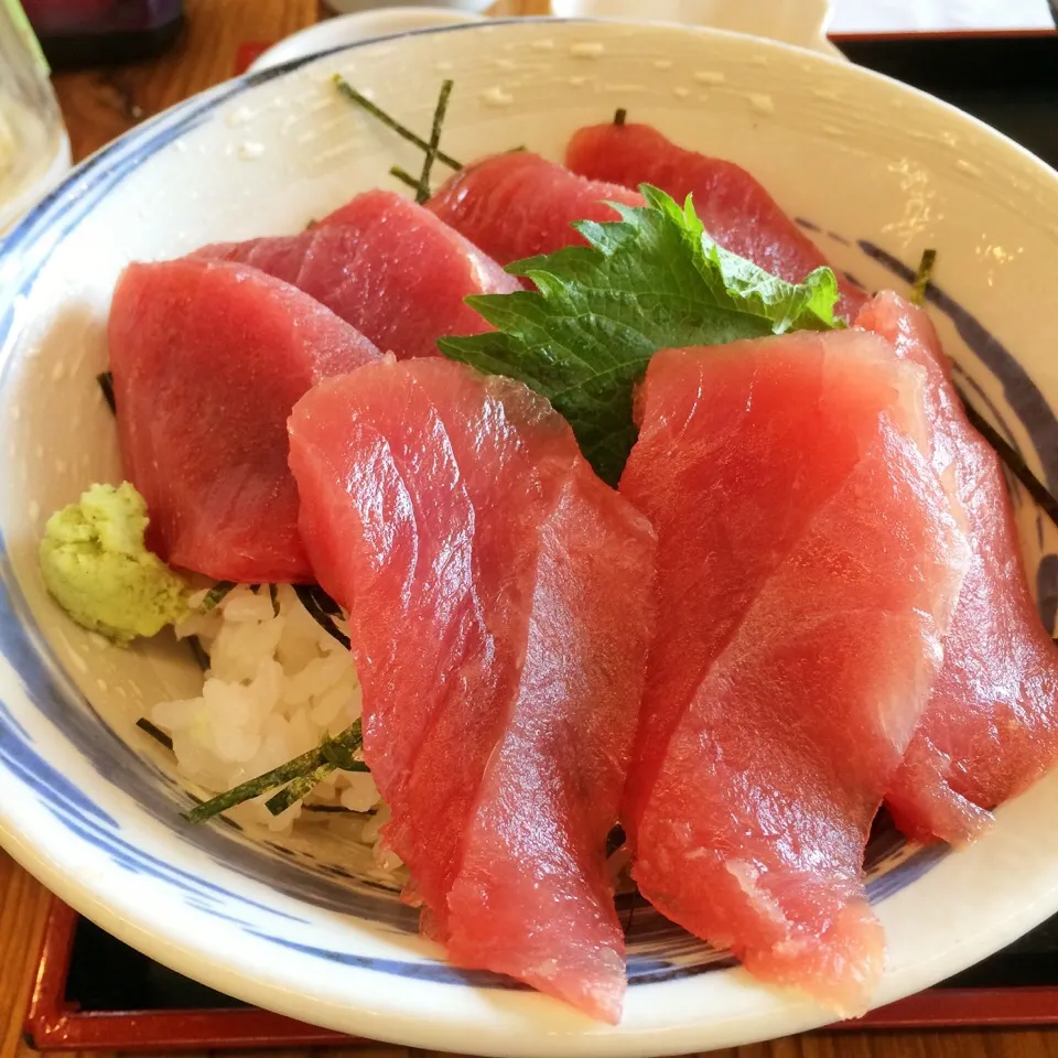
Query: Work out how far the red tuna slice at x=786, y=640 is from the camera's viewpoint.
Result: 192 mm
Query: How far is the shredded nori strip at x=281, y=777 located from the red tuna slice at x=786, y=640?
Result: 74 mm
Query: How far is point x=648, y=598 from point x=463, y=422?
Result: 36 mm
Query: Let me know the depth of the shredded nori strip at x=281, y=777.
Result: 208 mm
Query: i need the depth for point x=662, y=822
Result: 185 mm
Query: depth from camera for point x=648, y=598
Result: 199 mm
Query: Point x=797, y=402 — depth?
Result: 202 mm
